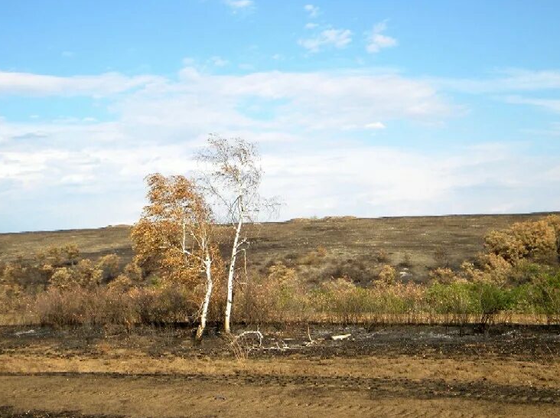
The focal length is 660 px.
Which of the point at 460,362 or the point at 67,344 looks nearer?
the point at 460,362

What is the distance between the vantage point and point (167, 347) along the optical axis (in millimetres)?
24772

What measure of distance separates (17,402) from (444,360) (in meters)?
11.3

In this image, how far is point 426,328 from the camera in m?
28.1

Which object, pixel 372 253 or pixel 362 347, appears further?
pixel 372 253

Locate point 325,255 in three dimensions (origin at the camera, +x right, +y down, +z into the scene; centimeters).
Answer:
(385, 392, 5570)

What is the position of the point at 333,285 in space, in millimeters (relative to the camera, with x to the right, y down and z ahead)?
(3201, 4632, 39636)

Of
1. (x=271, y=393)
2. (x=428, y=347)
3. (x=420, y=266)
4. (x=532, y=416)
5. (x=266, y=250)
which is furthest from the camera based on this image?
(x=266, y=250)

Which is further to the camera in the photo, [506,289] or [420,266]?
[420,266]

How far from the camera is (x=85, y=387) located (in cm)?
1621

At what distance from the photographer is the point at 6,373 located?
62.7 feet

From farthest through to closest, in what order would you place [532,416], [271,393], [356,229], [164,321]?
[356,229] → [164,321] → [271,393] → [532,416]

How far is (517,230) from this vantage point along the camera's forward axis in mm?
49939

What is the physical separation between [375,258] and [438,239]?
44.3ft

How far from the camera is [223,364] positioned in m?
19.5

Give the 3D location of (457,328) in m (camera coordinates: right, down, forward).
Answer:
(7.45, 5.01, 27.47)

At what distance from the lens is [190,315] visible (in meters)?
32.0

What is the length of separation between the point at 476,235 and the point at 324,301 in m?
38.4

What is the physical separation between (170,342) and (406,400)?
1453 cm

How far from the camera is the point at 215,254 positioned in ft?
96.2

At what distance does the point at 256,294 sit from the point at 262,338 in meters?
4.67

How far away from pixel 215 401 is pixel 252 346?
9759 millimetres

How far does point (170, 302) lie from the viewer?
105 feet
